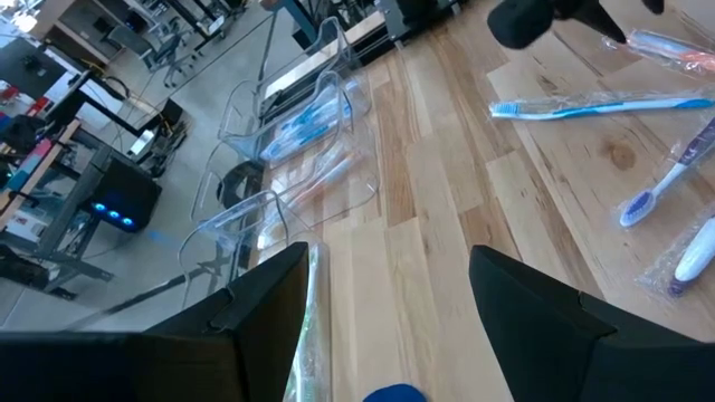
Shift needed to aim at the whitish toothbrush at pixel <509, 109>, excluding any forward motion? [meters] Return JSON. Positive means left and up.
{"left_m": -0.161, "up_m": 0.016}
Is the whitish toothbrush at pixel <509, 109> still farther away than 0.7 meters along the line the tool tip is pointing? Return JSON.
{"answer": false}
